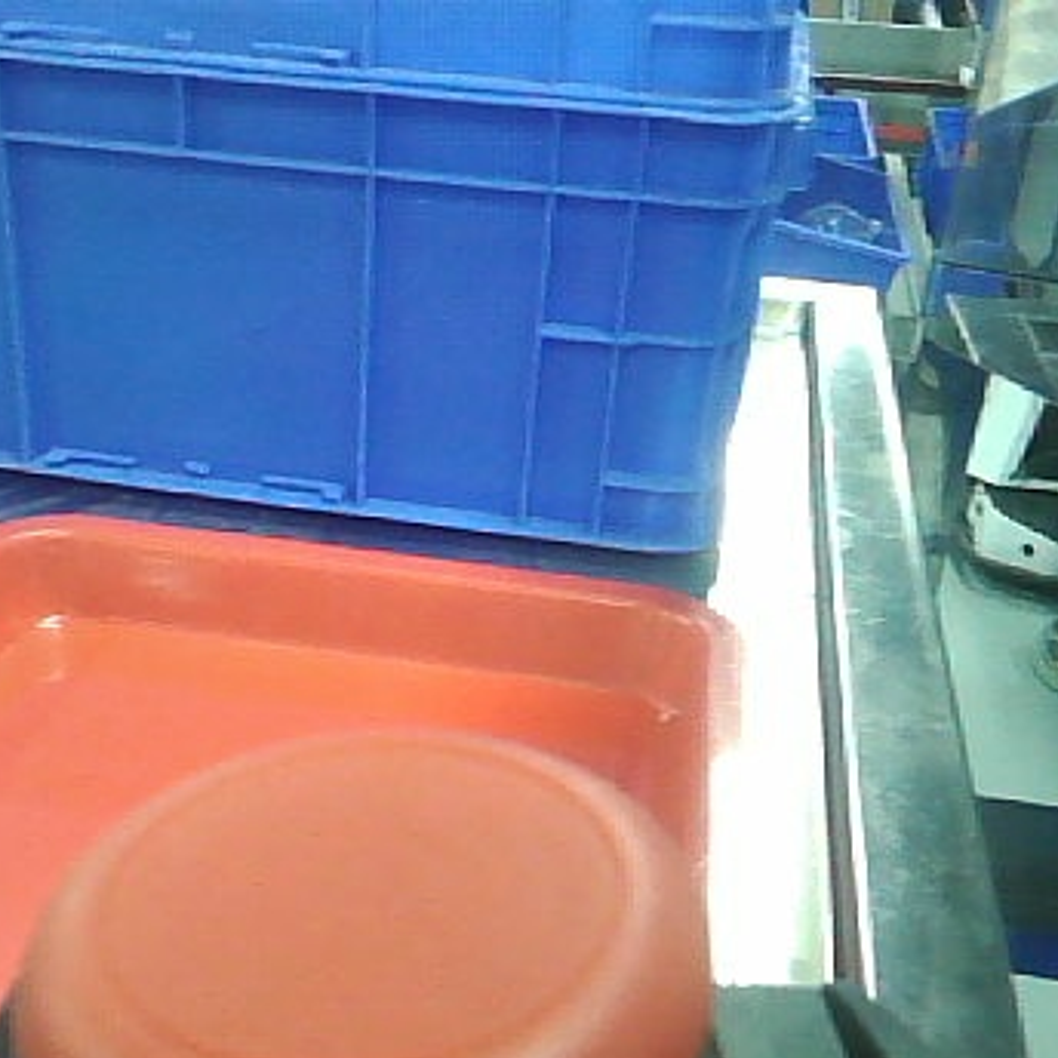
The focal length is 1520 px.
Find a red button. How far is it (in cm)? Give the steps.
Position in the image: (370, 982)
Edge pixels: (23, 987), (708, 987)
Span in pixels = 708 - 23 = 685 px
True span ≈ 3.9 cm
Distance from the camera = focal length · true span / span in pixels = 1520 · 3.9 / 685 = 8.7 cm
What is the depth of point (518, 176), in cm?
51.5
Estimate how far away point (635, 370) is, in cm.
54.0
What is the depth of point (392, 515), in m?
0.58
